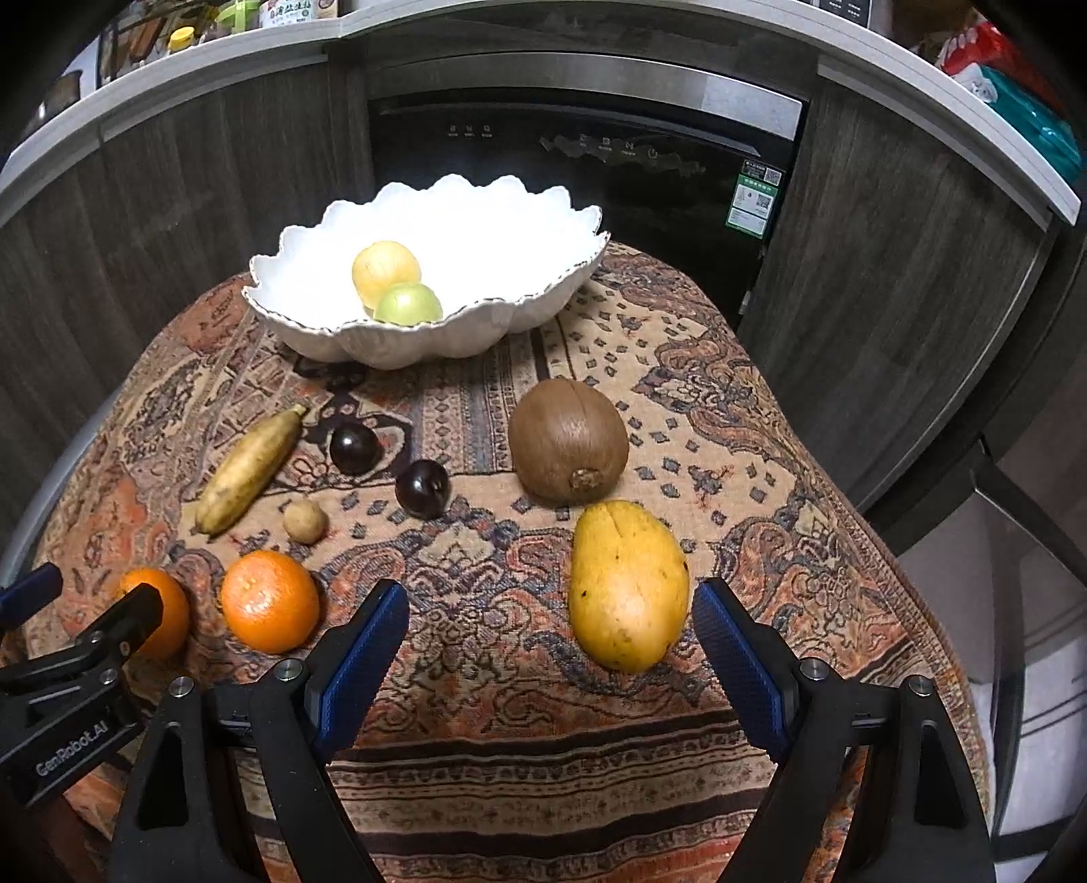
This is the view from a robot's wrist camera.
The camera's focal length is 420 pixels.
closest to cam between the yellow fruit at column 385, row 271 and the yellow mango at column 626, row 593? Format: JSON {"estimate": "yellow mango"}
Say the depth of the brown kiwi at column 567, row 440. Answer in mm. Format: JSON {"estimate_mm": 181}
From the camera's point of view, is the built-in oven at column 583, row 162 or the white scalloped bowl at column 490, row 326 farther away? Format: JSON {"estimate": "built-in oven"}
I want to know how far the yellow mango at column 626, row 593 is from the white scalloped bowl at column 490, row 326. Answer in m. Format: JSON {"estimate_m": 0.157}
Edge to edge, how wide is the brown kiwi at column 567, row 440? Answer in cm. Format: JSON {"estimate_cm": 5.5}
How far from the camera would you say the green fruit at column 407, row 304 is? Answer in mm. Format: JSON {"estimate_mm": 241}
